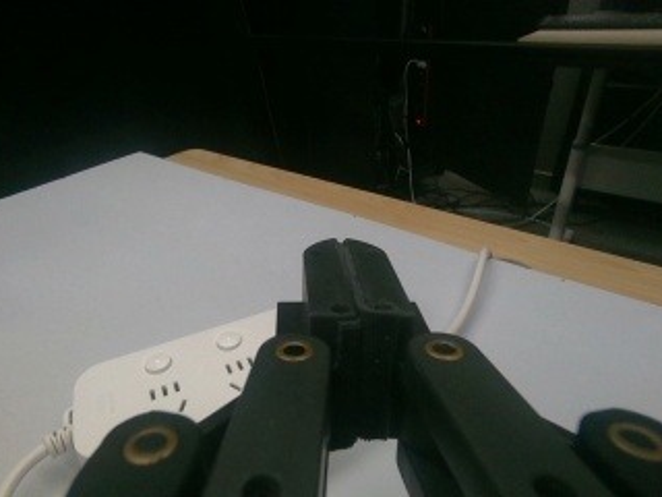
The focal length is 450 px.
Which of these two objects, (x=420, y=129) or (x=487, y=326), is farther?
(x=420, y=129)

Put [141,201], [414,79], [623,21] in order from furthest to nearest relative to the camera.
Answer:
[414,79]
[623,21]
[141,201]

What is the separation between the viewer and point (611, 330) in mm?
327

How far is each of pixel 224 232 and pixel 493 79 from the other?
70.36 inches

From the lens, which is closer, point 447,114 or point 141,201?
point 141,201

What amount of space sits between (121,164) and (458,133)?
181.1cm

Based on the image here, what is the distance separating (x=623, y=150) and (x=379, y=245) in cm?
150.8

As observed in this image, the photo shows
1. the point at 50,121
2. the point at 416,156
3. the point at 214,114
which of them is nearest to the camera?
the point at 50,121

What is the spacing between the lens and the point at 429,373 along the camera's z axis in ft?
0.220

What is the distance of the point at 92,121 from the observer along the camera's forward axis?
95.5cm

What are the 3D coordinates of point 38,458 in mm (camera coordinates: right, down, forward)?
(-147, 106, 213)

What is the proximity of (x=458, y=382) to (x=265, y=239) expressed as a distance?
0.383 m

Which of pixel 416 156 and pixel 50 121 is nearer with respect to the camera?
pixel 50 121

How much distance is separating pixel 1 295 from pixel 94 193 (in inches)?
8.67

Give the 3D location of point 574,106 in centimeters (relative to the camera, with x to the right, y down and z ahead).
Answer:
(94.8, -55.7, 184.3)

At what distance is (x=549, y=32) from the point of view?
1224 millimetres

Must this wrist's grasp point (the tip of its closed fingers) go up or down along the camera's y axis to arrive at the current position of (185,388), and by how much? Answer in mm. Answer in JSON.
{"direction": "down", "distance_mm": 69}

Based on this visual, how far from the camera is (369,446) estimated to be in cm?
24.3

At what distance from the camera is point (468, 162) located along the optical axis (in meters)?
2.159

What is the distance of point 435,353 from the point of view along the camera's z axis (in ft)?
0.238

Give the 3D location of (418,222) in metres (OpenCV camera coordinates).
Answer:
(0.096, -0.029, 0.509)

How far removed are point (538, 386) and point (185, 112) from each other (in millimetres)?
1228

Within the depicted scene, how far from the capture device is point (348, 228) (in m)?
0.458

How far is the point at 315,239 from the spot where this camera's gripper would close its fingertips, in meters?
0.326

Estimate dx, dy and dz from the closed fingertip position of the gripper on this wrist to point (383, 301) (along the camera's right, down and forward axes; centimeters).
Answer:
(1.1, 0.3, -3.0)

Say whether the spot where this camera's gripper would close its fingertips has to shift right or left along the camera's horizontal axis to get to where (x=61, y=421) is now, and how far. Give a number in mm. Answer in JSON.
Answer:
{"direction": "left", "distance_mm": 156}

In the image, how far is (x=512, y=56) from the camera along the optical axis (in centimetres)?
106.0
